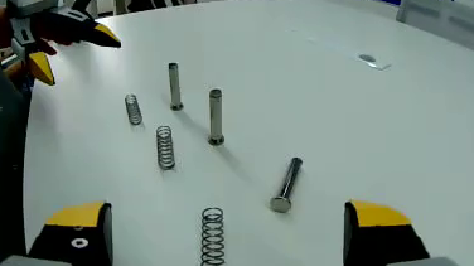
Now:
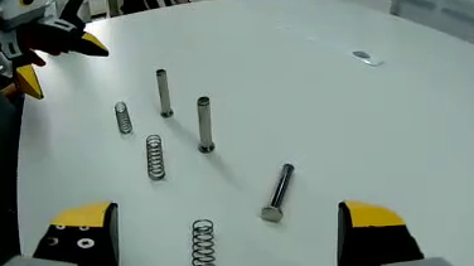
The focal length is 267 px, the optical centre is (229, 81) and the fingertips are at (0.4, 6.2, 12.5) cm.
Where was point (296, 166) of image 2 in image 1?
[303, 160]
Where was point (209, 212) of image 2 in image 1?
[218, 202]
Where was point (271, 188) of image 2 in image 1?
[280, 180]
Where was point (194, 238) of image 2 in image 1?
[204, 226]
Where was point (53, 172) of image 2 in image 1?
[60, 163]
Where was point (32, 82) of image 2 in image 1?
[44, 68]
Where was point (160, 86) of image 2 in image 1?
[172, 79]
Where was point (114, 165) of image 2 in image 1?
[122, 156]
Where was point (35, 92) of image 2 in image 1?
[47, 78]
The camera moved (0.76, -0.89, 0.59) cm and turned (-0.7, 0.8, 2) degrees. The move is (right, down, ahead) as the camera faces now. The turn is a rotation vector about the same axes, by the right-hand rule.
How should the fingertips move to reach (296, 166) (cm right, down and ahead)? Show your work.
Same point in image 1: (303, 160)
Lens distortion: small
With the camera's turn undone = (303, 160) rotated by (0.7, -0.8, -2) degrees = (301, 154)
Disparity in y = 154 - 166 = -12 px
Pixels from centre = 154 - 81 = 73 px
Depth = (focal length × move down - pixels from centre × move ahead) / disparity = (267 × (-0.89) - 73 × 0.59) / (-12) = (-237.63 - 43.07) / (-12) = -280.7 / (-12) = 23.4 cm
Right of the camera ≈ 6.3 cm
Down from the camera ≈ 7.9 cm
From the fingertips = (right, down, depth) - fingertips = (6.3, 7.9, 23.4) - (0.4, 6.2, 12.5) = (5.9, 1.7, 10.9) cm
Would the fingertips close on that exact spot? no
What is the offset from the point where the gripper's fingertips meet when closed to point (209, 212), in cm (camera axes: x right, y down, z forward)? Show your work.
Same point in image 1: (218, 202)
Lens distortion: too large to triangulate
Depth by eye ≈ 19.5 cm
Right of the camera ≈ -1.5 cm
Down from the camera ≈ 10.5 cm
From the fingertips = (right, down, depth) - fingertips = (-1.5, 10.5, 19.5) - (0.4, 6.2, 12.5) = (-1.9, 4.3, 7.0) cm
Would the fingertips close on that exact spot? no
